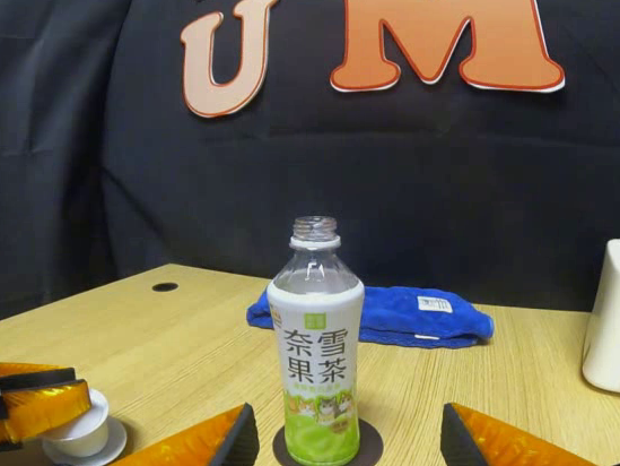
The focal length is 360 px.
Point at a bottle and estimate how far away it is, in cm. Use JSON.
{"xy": [320, 348], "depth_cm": 18.7}
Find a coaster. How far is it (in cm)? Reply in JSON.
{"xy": [365, 456], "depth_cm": 23.2}
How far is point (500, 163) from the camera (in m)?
0.415
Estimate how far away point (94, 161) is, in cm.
76.1
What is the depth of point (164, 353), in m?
0.384
